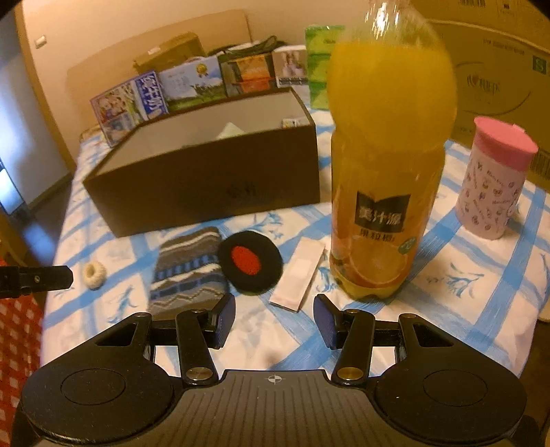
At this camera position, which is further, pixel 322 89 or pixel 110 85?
pixel 110 85

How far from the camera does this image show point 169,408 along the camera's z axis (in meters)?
0.05

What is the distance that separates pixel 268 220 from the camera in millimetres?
343

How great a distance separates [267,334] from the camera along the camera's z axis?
0.23m

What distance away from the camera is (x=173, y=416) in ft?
0.14

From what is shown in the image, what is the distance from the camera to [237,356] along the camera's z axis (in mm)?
216

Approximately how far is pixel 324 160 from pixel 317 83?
32.7cm

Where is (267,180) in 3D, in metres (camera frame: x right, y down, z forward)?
(-0.009, -0.071, 0.322)

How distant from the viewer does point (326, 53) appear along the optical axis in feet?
1.73

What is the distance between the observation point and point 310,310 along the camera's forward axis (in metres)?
0.24

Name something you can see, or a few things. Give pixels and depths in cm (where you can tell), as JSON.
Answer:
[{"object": "pale flat packet", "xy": [298, 275], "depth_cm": 26.5}, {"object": "pink lid", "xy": [503, 143]}, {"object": "orange juice bottle", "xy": [385, 155], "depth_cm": 13.5}]

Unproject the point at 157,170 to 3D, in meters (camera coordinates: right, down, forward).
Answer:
(-0.150, -0.085, 0.297)

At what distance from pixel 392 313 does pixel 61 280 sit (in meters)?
0.29

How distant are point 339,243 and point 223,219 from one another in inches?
7.78

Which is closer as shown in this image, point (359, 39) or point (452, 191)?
point (359, 39)

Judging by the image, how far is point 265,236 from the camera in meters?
0.30

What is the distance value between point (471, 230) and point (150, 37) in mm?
1896

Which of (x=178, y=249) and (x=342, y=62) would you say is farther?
(x=178, y=249)
